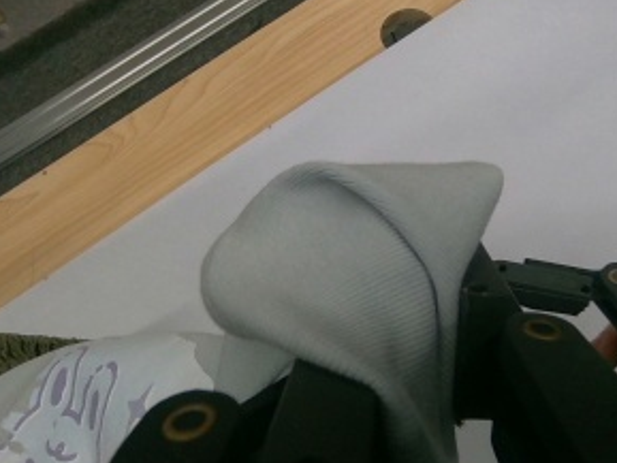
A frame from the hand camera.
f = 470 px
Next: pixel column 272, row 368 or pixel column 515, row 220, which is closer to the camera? Pixel column 272, row 368
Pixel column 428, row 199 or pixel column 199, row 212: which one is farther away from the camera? Pixel column 199, row 212
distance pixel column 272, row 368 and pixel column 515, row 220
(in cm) Roughly 27.4 cm
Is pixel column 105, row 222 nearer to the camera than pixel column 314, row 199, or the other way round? Pixel column 314, row 199
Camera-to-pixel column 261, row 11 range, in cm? Roughly 113.6 cm
